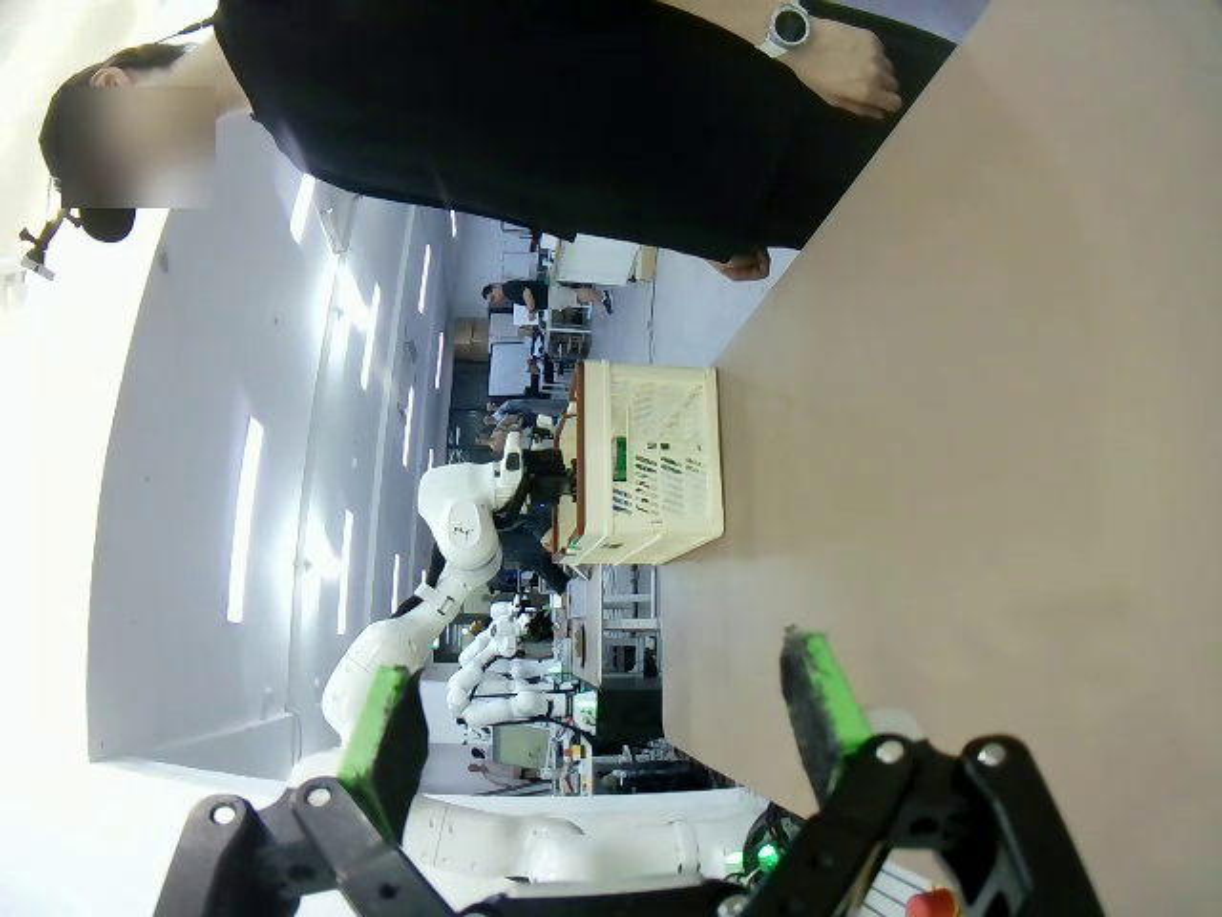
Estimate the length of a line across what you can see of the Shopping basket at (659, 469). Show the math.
True size ≈ 17.5 cm
Edge pixels: (583, 462), (721, 469)
Size in the image = √((721 - 583)² + (469 - 462)²) = 138 px
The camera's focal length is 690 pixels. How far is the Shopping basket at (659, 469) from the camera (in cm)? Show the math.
Distance = focal length × true size / size in the image = 690 × 17.5 / 138 = 87.5 cm
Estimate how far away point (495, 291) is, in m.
4.688
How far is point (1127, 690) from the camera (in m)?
0.248
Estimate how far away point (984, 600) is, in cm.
37.3
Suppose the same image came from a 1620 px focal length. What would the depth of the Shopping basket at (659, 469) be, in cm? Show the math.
Distance = focal length × true size / size in the image = 1620 × 17.5 / 138 = 205.4 cm
